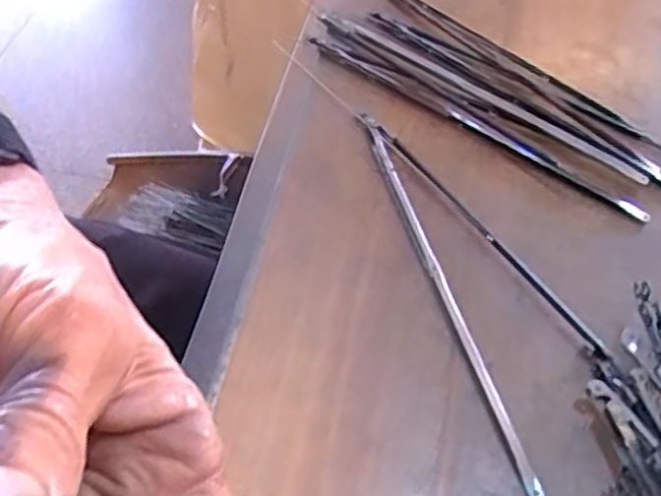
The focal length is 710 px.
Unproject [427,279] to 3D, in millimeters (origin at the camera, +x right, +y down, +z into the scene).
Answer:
(39, 12, 290)

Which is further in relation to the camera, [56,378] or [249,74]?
[249,74]

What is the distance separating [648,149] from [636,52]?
73 millimetres

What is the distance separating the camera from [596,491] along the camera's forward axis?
240 millimetres

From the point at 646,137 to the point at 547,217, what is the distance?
7.1cm

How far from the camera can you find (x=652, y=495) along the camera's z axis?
232 mm

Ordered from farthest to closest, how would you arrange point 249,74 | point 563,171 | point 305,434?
point 249,74 → point 563,171 → point 305,434

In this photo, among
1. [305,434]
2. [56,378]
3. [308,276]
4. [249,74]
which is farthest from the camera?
[249,74]

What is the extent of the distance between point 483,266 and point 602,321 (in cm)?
4.9

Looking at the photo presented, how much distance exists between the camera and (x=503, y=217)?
313 mm

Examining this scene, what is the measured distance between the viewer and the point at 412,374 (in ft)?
0.86

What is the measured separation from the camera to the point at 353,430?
24.6 centimetres

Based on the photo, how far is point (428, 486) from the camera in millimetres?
237

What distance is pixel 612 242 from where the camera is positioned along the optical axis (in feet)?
1.00

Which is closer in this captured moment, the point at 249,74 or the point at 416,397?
the point at 416,397

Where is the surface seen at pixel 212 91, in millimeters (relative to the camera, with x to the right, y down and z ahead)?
(-184, -245, 1101)

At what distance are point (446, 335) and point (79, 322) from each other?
0.512ft

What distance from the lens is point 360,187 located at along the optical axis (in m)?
0.32

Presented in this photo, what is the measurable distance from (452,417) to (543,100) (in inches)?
6.86

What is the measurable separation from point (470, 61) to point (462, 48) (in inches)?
0.44

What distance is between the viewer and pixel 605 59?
376mm

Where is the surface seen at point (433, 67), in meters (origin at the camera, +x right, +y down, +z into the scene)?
(0.053, -0.092, 0.366)
